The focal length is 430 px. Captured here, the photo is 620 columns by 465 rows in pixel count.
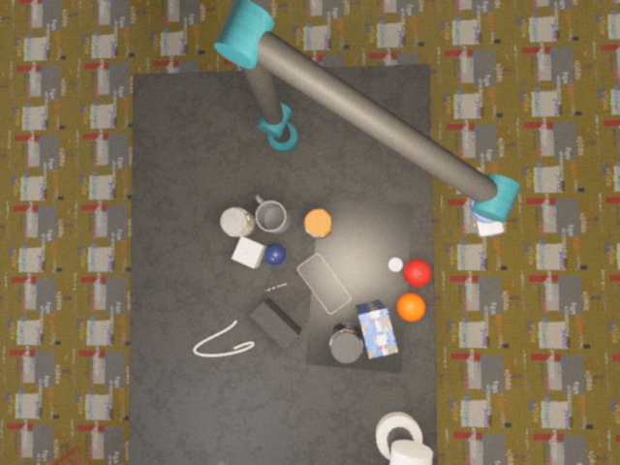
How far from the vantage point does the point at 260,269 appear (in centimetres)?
113.2

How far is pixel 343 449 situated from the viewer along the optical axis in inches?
43.21

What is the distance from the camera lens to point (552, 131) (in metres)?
1.832

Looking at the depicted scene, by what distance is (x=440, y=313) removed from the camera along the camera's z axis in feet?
5.996

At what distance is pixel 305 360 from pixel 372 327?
26.6cm

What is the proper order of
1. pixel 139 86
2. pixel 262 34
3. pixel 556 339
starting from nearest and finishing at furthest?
1. pixel 262 34
2. pixel 139 86
3. pixel 556 339

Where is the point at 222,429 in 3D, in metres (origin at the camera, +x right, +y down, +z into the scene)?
(-0.228, 0.513, 1.120)

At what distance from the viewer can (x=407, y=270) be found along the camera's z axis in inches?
41.58

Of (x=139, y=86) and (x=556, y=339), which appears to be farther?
(x=556, y=339)

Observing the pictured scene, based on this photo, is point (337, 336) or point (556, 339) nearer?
point (337, 336)

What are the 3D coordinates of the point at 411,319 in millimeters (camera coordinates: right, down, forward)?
(247, 211, 1048)

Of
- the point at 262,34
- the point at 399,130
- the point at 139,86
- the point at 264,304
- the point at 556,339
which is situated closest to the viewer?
the point at 262,34

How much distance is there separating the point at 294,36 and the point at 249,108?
3.111 feet

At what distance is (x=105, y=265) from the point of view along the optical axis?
193.2 centimetres

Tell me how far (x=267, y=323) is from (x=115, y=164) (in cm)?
131.6

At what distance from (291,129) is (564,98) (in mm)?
1381

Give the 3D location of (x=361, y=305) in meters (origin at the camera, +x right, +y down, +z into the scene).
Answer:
(0.129, 0.182, 1.071)

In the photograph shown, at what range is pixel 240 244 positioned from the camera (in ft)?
3.536

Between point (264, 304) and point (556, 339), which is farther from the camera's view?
point (556, 339)

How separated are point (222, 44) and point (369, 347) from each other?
2.173ft

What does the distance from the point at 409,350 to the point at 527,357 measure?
3.224 feet

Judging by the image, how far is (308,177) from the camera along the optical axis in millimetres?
1135

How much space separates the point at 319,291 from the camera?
43.74 inches
